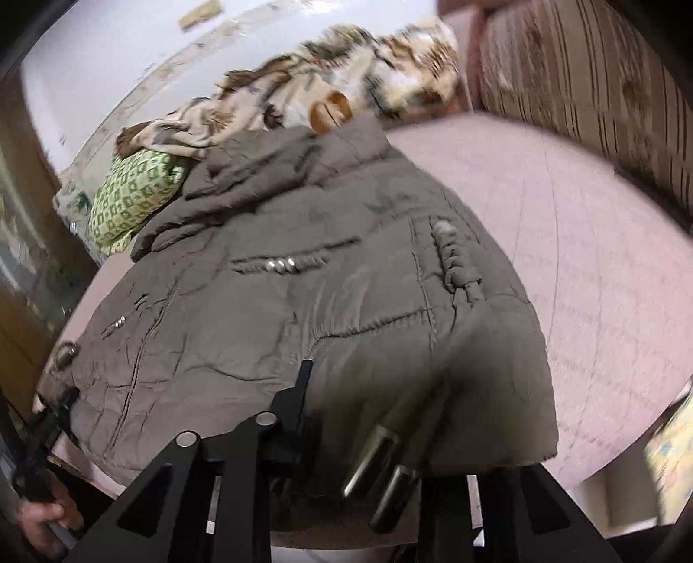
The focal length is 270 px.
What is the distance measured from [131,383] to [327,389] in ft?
0.585

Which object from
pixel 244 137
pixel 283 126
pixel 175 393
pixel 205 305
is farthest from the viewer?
pixel 283 126

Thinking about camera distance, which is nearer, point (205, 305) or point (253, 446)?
point (253, 446)

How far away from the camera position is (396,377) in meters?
0.077

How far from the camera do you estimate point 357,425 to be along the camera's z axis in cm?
7.5

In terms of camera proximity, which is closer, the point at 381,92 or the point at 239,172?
the point at 239,172

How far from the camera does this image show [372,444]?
6.9 cm

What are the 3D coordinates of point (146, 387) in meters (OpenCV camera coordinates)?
(-0.138, 0.062, 0.143)

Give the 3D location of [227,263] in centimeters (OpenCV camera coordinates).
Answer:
(-10.6, -3.2, 22.9)

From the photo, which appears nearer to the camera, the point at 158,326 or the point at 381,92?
the point at 158,326

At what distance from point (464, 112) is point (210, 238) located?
712 mm

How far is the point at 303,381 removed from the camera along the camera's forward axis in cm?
9.1

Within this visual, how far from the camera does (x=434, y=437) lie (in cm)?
6.4

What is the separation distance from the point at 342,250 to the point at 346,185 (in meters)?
0.117

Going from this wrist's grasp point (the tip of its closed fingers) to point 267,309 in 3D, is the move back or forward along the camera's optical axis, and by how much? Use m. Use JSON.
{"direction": "forward", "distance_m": 0.031}

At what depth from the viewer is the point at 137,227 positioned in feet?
2.248

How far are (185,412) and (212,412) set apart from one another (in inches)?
0.83

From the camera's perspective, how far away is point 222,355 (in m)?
0.142

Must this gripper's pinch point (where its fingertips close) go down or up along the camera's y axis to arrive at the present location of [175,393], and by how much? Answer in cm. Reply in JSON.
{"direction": "down", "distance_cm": 2.0}

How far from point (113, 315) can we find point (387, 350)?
378mm

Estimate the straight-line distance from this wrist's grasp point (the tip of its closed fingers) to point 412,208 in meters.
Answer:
0.116

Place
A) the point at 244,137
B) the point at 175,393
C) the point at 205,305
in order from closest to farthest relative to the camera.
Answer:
the point at 175,393 < the point at 205,305 < the point at 244,137

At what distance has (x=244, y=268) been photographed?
20.7 centimetres

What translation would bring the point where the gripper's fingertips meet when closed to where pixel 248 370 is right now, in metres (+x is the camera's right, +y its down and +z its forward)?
(-0.051, 0.001, 0.002)

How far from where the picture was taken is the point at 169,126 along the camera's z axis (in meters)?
0.528

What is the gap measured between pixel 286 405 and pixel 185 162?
819mm

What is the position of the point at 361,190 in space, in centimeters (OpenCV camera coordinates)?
(1.7, -10.0, 23.2)
